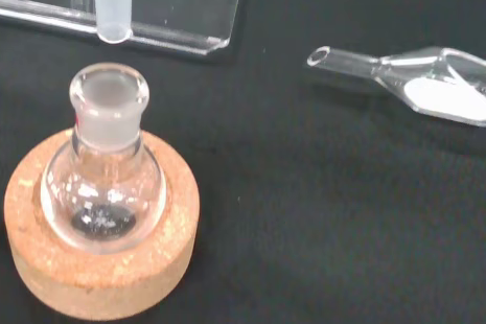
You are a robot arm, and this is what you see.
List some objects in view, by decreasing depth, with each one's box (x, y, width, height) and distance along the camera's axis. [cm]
glass weighing funnel: [307, 46, 179, 80]; 33.6 cm
glass round-bottom flask: [40, 64, 126, 190]; 23.6 cm

